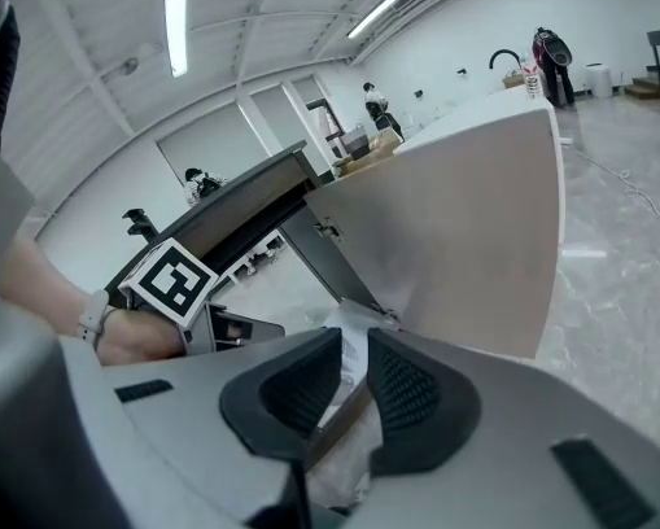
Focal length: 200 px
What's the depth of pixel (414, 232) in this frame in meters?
0.25 metres
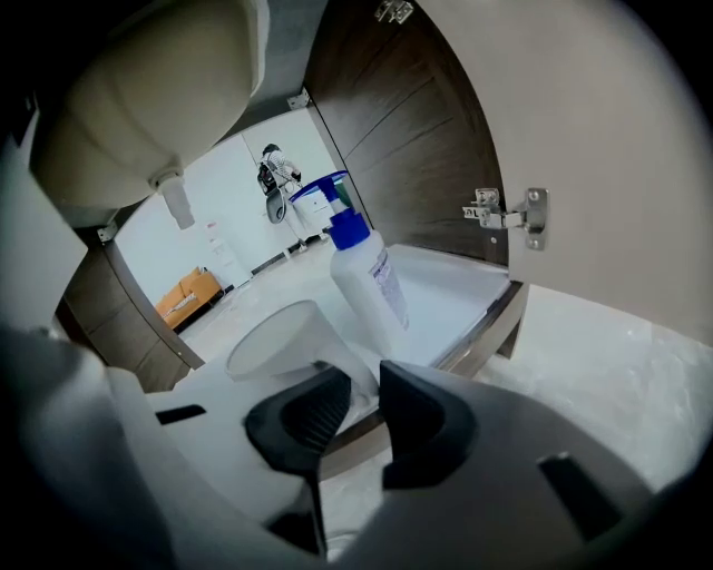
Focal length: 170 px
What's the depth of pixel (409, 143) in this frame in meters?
0.21 metres
